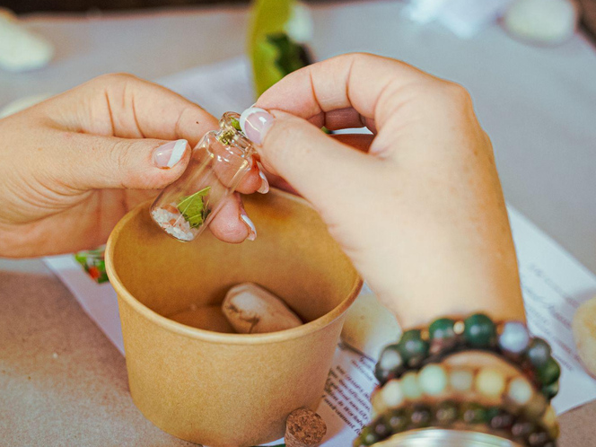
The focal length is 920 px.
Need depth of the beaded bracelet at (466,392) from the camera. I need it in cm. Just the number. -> 33.0
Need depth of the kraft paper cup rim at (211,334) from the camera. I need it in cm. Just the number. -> 35.4
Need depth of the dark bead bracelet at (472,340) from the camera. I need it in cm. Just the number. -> 33.1
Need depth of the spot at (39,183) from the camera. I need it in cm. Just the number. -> 44.9
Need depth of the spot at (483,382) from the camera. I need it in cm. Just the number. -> 32.8
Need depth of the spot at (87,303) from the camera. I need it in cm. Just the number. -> 49.0
